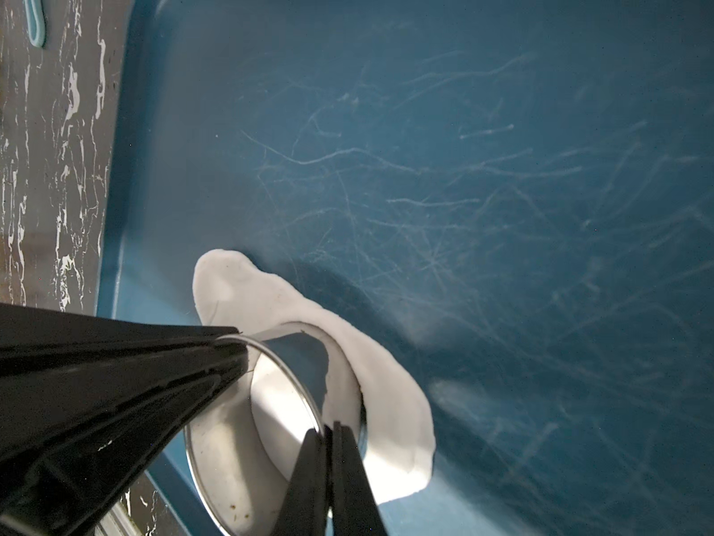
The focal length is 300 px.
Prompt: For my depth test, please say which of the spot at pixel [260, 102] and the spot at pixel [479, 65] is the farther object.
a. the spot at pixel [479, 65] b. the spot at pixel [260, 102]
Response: b. the spot at pixel [260, 102]

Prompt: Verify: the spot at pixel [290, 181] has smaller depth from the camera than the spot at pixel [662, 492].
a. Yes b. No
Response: b. No

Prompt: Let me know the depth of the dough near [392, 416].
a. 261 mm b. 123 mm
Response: b. 123 mm

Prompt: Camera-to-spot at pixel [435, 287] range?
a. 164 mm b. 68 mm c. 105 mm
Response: c. 105 mm

